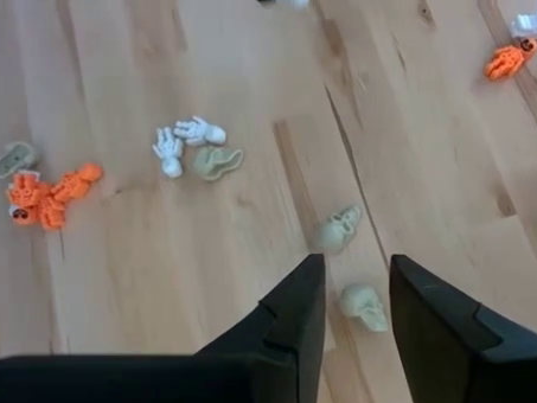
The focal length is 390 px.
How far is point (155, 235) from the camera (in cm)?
26.1
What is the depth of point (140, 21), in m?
0.30
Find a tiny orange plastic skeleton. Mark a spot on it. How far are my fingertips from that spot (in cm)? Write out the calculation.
Where the fingertips would meet: at (364, 276), depth ~ 10.9 cm
Tiny orange plastic skeleton: at (511, 55), depth ~ 24.4 cm
Forward = object depth - fingertip depth = 24.4 - 10.9 = 13.5 cm
Right of the fingertips ~ 10.8 cm
Down from the fingertips ~ -11.8 cm
Total distance = sqrt(forward**2 + right**2 + down**2) = sqrt(13.5**2 + 10.8**2 + (-11.8)**2) = 20.9 cm
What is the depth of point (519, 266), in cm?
23.0
